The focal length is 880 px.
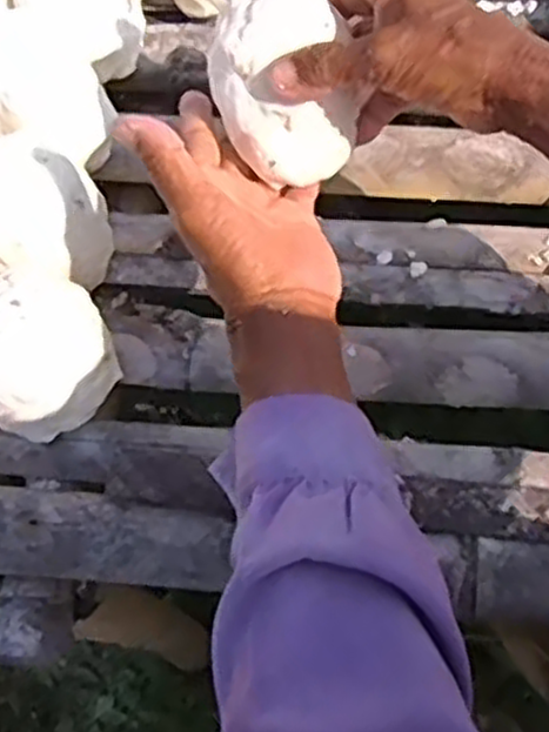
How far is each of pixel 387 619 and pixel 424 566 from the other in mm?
34

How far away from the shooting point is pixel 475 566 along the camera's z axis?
0.481 meters

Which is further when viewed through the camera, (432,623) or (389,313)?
(389,313)

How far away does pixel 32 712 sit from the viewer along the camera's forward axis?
44.95 inches

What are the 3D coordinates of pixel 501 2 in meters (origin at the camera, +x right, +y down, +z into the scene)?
(0.166, -0.266, 0.617)

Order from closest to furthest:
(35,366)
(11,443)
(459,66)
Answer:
(459,66) < (35,366) < (11,443)

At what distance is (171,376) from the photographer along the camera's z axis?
1.812 feet

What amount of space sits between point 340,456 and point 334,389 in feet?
0.110

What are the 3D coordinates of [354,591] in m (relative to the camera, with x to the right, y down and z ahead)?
(0.032, 0.088, 0.361)

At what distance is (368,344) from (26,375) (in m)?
0.204

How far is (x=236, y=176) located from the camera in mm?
480

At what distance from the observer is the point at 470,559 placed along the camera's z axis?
0.483 meters

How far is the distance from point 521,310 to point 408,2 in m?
0.213

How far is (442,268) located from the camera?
0.560 m

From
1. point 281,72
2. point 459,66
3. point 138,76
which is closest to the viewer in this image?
point 459,66

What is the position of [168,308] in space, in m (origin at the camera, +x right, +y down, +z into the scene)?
(-0.068, -0.038, 0.565)

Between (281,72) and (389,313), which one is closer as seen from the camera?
(281,72)

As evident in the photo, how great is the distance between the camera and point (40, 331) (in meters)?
0.471

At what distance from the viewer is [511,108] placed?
0.399 metres

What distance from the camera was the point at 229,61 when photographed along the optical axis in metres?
0.446

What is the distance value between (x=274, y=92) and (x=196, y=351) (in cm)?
18.0

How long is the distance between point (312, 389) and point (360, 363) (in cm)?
14.3

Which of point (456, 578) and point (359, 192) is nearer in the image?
point (456, 578)
